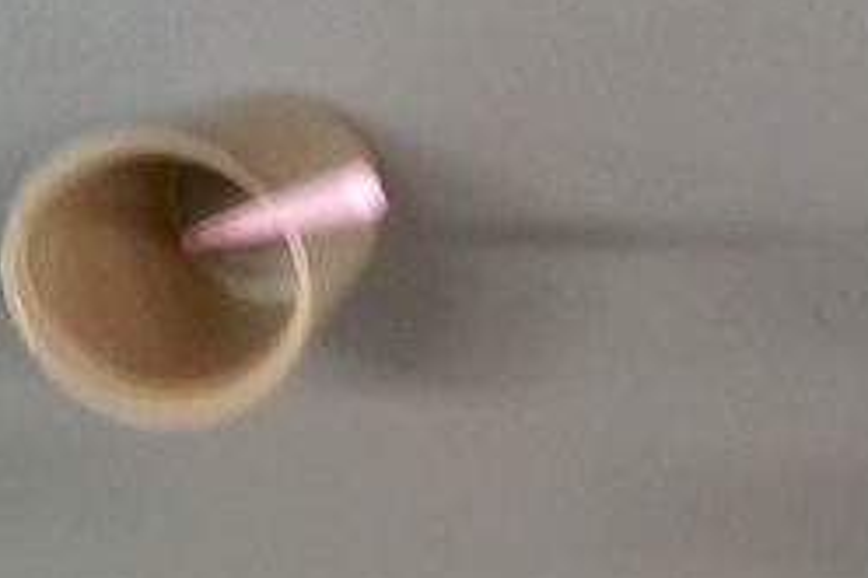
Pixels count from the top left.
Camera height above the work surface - 468mm
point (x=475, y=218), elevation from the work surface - 0mm
